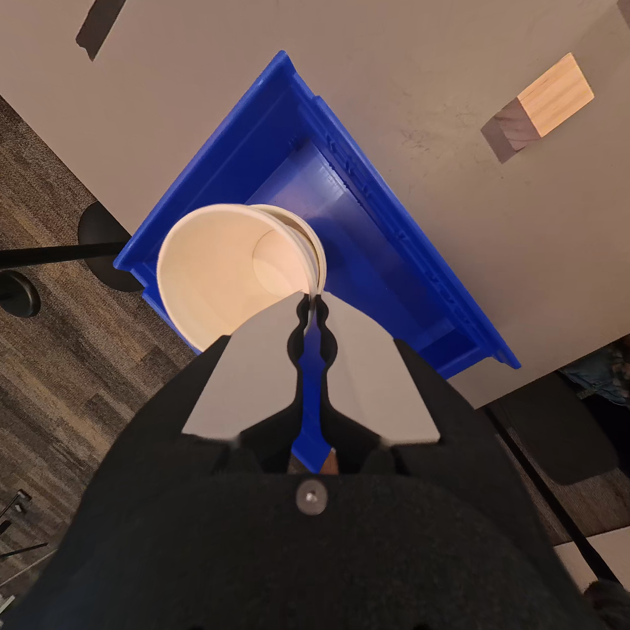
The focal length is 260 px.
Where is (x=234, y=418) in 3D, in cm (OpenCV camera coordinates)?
(-2.0, 2.6, 6.7)

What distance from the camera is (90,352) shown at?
1.39m

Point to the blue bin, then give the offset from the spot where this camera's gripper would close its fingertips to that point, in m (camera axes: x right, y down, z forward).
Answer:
(238,143), offset (-0.059, -0.125, 0.064)

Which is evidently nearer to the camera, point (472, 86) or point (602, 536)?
point (472, 86)

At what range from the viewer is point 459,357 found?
264 mm

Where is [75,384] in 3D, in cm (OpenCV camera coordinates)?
(-134.3, 38.7, 148.2)

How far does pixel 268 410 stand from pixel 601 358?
0.60 m

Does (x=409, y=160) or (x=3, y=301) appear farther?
(x=3, y=301)

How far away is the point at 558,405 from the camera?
0.36 m

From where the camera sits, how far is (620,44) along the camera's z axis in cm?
21.3

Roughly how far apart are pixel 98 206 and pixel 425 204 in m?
1.27

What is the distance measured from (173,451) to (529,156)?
0.34 m

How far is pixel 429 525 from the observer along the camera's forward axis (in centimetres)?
4.6

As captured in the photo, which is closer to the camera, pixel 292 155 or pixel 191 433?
pixel 191 433

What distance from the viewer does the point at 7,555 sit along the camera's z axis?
2120 mm

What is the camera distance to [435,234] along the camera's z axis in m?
0.28

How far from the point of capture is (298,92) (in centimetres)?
19.1

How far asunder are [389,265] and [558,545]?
1.91 meters
